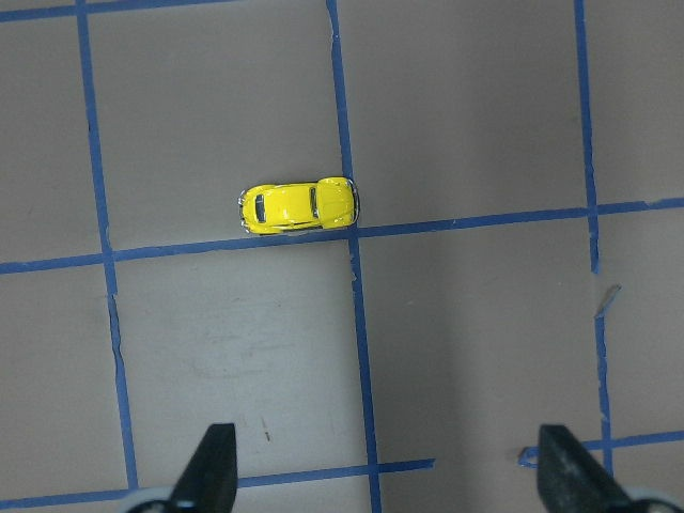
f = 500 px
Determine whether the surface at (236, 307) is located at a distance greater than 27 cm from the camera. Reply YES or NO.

YES.

